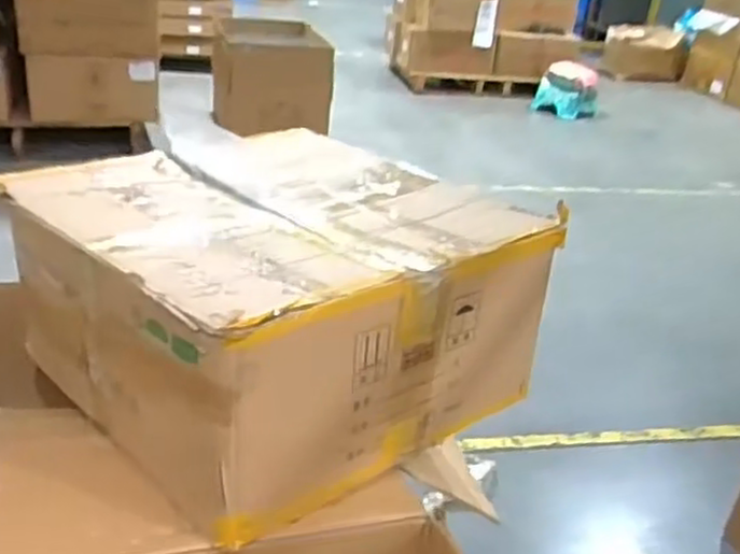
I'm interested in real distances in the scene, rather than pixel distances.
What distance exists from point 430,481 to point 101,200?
0.585m

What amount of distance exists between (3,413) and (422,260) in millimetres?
587

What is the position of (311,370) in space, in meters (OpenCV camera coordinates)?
(-0.060, 0.097, 0.821)

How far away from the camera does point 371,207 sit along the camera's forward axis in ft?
3.613

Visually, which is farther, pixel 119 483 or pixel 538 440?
pixel 538 440

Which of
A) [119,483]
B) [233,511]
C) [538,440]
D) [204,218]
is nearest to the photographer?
[233,511]

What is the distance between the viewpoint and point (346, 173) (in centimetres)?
118.6

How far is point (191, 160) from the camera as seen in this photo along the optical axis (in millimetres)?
1210

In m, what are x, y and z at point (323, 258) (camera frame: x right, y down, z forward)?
(-0.053, -0.020, 0.917)

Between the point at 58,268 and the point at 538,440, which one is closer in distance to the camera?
the point at 58,268

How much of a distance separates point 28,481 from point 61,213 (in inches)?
12.51

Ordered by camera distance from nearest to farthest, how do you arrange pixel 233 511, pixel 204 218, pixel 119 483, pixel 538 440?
pixel 233 511
pixel 119 483
pixel 204 218
pixel 538 440

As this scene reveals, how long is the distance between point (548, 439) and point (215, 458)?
128.5 centimetres

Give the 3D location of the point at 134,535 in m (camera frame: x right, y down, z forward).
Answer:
(-0.259, 0.284, 0.860)

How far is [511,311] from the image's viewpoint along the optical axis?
1019mm

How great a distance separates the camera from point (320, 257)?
916mm

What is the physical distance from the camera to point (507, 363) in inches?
41.61

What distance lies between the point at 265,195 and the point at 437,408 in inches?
14.86

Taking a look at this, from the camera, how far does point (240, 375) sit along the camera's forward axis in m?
0.747

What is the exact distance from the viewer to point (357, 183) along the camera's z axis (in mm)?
1162

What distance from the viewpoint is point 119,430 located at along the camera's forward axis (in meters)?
0.926

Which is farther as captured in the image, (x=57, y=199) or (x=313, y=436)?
(x=57, y=199)

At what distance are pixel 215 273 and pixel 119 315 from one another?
0.115 meters
